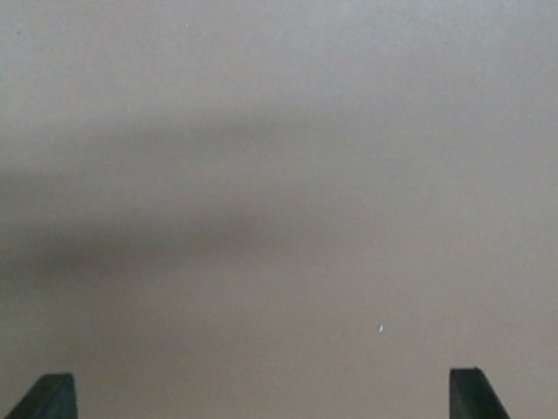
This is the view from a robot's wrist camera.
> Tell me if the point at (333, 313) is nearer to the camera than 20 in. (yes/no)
No
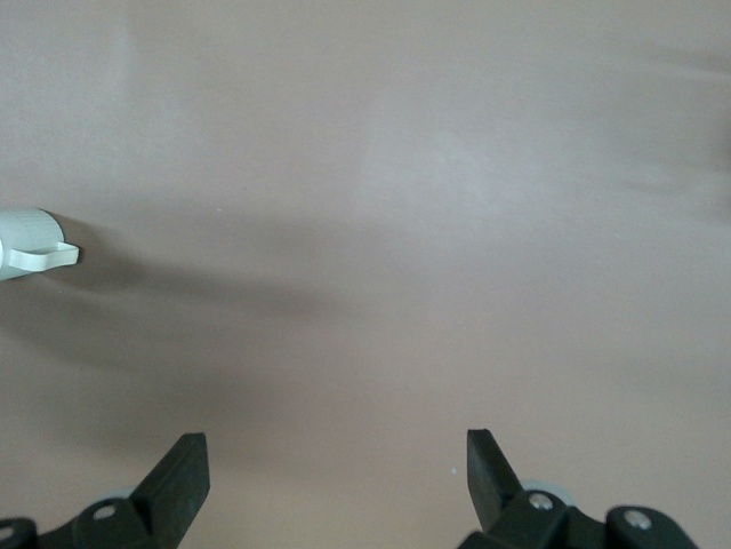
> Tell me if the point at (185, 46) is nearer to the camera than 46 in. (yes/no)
Yes
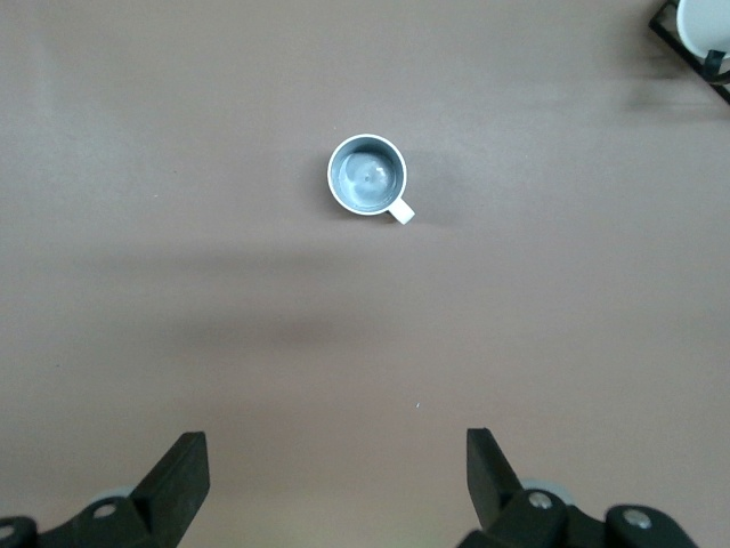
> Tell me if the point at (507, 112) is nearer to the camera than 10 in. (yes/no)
No
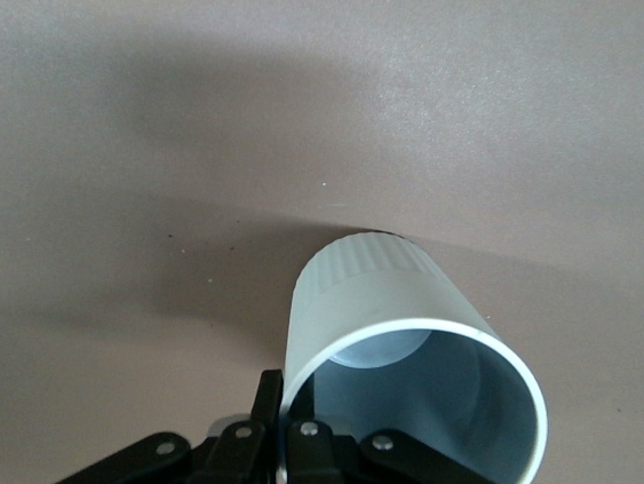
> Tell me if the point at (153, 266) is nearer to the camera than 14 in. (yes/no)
Yes
